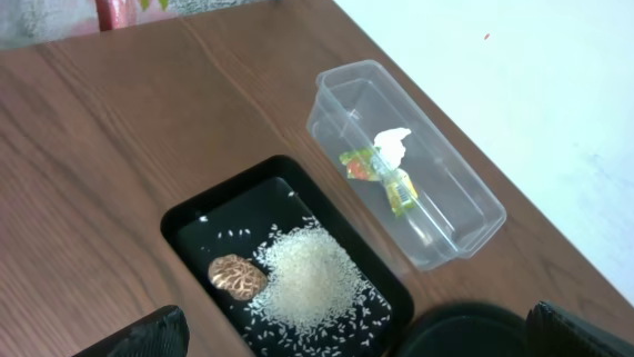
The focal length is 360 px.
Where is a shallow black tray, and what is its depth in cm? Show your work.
Location: (248, 204)
Edge pixels: (232, 324), (349, 226)
Apparent size = √((349 − 232)² + (324 − 226)²) = 153 px
Physical size ≈ 18.1 cm
Distance from the camera = focal length × physical size / apparent size = 360 × 18.1 / 153 = 42.6 cm
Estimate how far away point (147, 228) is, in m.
0.41
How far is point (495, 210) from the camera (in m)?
0.52
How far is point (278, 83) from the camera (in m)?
0.60
